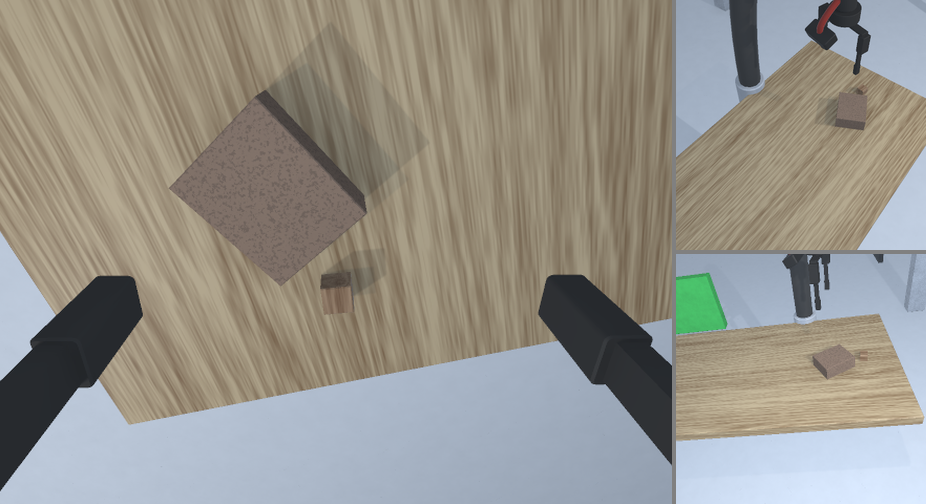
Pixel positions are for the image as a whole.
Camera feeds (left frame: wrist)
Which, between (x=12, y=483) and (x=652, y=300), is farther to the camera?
(x=12, y=483)

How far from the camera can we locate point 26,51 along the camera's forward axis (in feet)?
0.88

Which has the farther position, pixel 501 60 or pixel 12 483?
pixel 12 483

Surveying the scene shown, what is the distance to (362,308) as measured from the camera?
352 millimetres

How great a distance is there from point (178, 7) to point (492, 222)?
0.26 m

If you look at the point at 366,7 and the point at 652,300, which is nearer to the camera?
the point at 366,7

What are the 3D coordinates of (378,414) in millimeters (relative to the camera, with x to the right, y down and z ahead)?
(132, 496, 1281)

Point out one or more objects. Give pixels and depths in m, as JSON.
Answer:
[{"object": "box", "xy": [271, 190], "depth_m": 0.266}, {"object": "block", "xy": [337, 293], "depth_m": 0.318}]

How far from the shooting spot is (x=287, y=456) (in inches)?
53.66

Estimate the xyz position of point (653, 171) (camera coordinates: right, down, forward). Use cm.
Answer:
(22.7, -5.8, 29.9)

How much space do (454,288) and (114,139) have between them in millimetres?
276

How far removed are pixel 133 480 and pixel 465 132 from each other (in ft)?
5.27

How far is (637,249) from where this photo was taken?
1.069 ft

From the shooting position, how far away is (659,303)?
0.35 m

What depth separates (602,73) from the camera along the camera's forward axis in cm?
27.1

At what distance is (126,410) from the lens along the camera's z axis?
0.41m

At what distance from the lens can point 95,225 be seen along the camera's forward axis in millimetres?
321

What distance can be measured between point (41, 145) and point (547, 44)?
343mm
